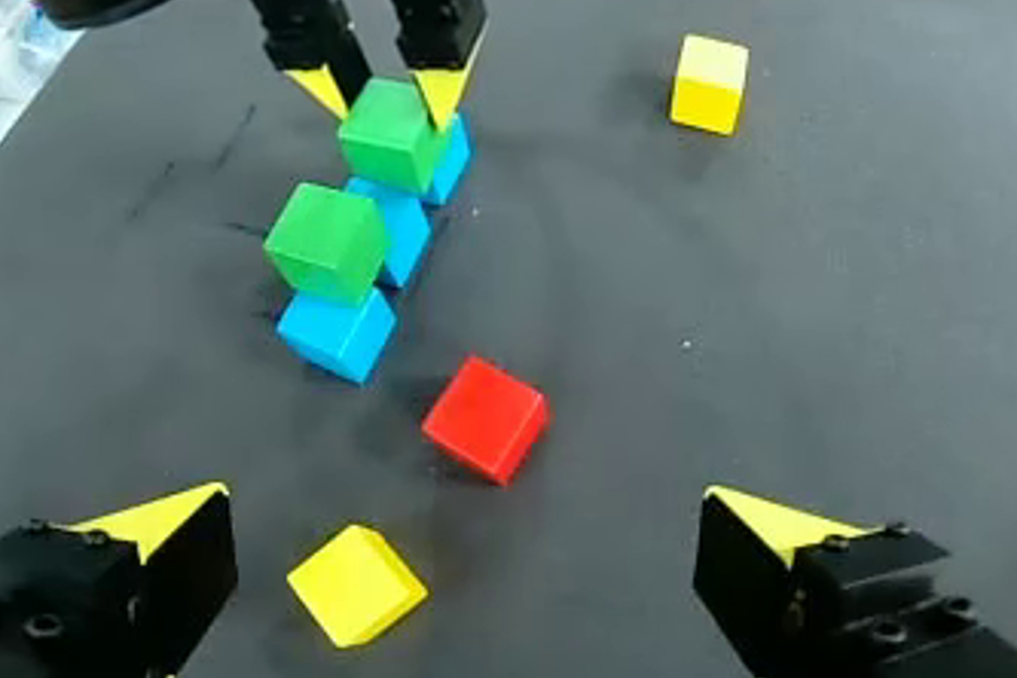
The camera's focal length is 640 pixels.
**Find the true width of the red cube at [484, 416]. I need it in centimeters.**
3.3 centimeters

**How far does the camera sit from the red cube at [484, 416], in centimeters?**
20.6 centimeters

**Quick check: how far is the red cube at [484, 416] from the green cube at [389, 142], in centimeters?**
10.0 centimeters

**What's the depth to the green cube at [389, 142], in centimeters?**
22.3 centimeters

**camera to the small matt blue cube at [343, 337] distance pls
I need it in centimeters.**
22.6 centimeters

